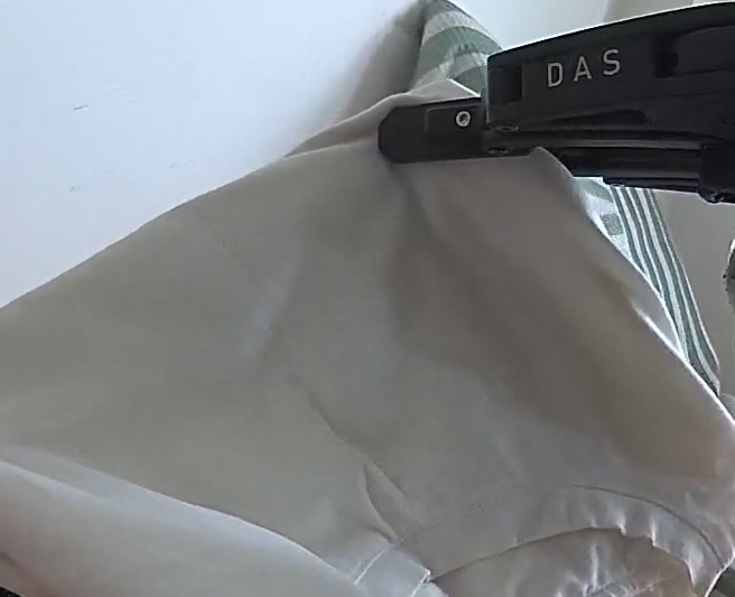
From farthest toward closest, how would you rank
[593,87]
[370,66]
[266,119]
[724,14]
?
1. [370,66]
2. [266,119]
3. [593,87]
4. [724,14]

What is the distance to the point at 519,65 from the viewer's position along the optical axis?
0.576ft

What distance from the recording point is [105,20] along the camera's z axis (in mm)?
407

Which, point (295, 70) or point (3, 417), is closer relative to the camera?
point (3, 417)

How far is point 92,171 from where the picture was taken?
442 millimetres

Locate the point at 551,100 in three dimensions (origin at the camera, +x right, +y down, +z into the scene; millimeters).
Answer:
(46, -52, 167)

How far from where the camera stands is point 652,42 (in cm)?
14.3

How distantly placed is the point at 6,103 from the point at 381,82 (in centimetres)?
37.7

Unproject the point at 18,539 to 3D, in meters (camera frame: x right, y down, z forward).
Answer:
(-0.058, 0.037, 0.098)

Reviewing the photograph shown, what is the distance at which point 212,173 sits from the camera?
53.3 cm

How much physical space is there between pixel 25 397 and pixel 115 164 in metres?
0.36

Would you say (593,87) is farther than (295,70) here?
No

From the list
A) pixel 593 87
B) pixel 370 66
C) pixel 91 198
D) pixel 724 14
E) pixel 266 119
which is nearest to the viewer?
pixel 724 14

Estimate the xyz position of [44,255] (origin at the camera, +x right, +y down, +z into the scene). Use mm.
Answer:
(-215, -37, 430)

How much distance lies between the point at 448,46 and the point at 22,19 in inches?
16.42

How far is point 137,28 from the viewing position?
429mm

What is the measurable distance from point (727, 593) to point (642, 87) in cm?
52.2

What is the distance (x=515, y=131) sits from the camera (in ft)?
0.58

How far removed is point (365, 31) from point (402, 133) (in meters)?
0.47

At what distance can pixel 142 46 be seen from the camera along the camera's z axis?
1.440ft

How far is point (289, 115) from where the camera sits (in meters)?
0.58

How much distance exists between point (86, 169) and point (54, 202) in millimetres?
31

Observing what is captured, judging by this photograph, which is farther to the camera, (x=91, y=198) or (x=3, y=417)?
(x=91, y=198)
